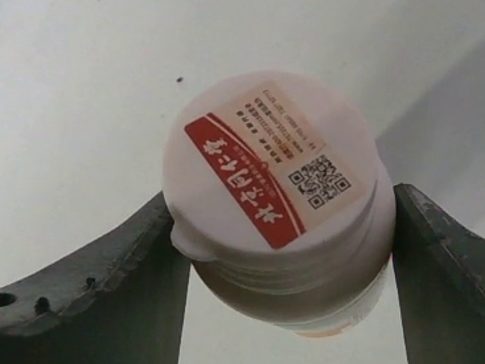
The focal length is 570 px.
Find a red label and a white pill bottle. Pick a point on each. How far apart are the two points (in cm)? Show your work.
Red label: at (238, 166), depth ~ 10.0 cm
White pill bottle: at (276, 183), depth ~ 9.9 cm
Gap in the image plane ~ 0.7 cm
Depth gap = 10.0 - 9.9 = 0.1 cm
Distance = sqrt(gap in the image plane**2 + depth gap**2) = sqrt(0.7**2 + 0.1**2) = 0.7 cm
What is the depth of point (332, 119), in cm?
10.6
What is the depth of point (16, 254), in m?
0.25
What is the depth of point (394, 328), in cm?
21.3
